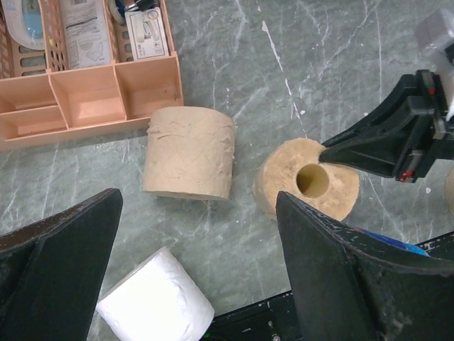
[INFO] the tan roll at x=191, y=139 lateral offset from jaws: 1.0 inches to the left.
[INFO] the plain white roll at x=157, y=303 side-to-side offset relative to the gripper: 2.3 inches to the left.
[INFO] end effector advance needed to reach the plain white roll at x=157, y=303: 0.3 inches.
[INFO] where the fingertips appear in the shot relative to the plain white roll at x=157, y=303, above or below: Above.
